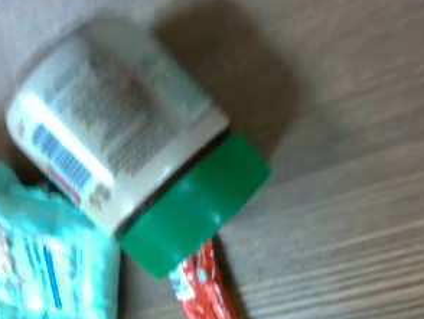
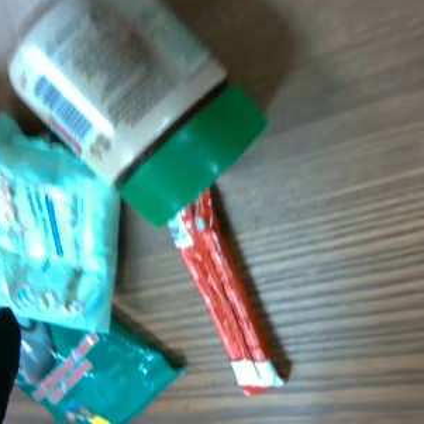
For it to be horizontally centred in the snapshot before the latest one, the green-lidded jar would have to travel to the right.
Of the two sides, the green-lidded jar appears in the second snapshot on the left.
